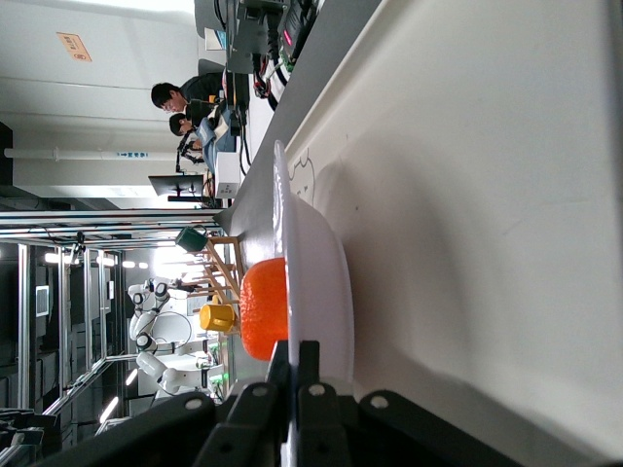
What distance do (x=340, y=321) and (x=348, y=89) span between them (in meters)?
0.14

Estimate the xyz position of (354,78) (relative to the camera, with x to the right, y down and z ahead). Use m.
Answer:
(0.024, -0.091, 0.219)

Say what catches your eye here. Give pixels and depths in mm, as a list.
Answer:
- orange (265, 307): 211 mm
- plate (320, 282): 170 mm

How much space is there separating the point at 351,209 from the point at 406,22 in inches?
4.07

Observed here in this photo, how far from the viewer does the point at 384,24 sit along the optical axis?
17.5cm

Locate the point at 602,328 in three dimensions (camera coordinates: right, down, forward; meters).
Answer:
(0.066, 0.021, 0.085)

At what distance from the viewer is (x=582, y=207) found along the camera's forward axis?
0.09 meters

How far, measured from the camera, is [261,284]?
0.714 ft

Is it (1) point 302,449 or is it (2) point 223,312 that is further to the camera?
(2) point 223,312

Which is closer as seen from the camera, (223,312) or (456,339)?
(456,339)

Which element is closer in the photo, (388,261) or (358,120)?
(388,261)

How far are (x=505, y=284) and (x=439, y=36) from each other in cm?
9.5

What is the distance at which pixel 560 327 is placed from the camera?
0.314 feet

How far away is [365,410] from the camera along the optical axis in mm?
107

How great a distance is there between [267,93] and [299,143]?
0.20 metres

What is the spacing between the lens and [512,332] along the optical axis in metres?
0.11

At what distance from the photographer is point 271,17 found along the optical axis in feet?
1.40

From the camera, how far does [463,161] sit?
0.13 m
